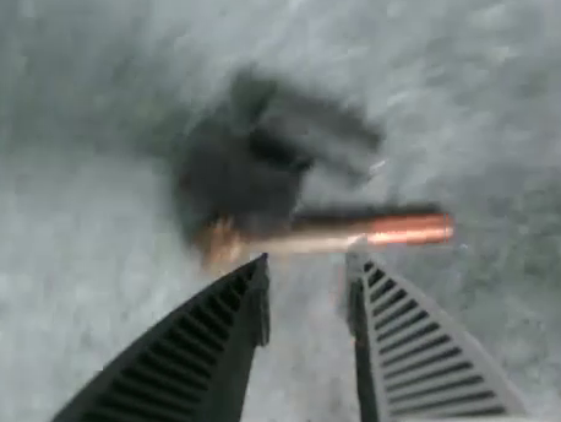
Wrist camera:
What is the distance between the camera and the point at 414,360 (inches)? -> 3.8 in
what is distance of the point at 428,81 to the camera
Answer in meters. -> 0.168 m
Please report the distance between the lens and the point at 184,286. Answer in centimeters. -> 16.8 cm
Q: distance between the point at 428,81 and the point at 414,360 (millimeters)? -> 100 mm
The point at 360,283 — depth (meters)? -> 0.121 m
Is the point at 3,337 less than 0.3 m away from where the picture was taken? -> yes
